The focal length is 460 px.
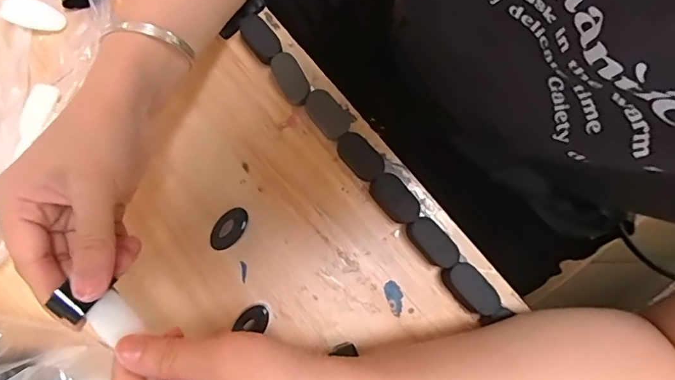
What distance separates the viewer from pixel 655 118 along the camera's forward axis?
0.245 meters

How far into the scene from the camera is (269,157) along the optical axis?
33.3cm

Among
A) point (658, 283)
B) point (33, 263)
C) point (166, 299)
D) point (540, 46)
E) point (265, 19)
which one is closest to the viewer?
point (33, 263)

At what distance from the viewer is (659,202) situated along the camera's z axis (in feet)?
0.934

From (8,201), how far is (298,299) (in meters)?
0.191

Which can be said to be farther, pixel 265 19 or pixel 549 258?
pixel 549 258

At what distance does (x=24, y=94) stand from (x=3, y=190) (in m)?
0.147

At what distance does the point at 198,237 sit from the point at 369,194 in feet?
0.411

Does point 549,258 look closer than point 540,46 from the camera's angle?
No

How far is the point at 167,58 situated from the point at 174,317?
0.176 metres

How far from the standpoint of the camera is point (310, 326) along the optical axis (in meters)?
0.322

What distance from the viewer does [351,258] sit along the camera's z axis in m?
0.330

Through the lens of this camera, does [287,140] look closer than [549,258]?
Yes

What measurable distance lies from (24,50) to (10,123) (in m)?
0.060

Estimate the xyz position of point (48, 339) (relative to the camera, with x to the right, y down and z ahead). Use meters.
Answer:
(-0.178, 0.093, 0.264)

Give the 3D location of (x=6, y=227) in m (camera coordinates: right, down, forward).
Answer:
(-0.161, 0.019, 0.202)

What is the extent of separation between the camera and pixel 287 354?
214 mm

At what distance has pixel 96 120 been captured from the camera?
8.45 inches

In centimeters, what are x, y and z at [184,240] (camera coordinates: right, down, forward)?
(-11.0, 3.6, 31.7)

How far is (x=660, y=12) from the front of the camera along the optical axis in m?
0.188

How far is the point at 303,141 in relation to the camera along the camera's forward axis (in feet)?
1.108

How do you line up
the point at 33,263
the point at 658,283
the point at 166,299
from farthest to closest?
the point at 658,283, the point at 166,299, the point at 33,263

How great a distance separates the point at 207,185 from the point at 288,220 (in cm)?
6.3
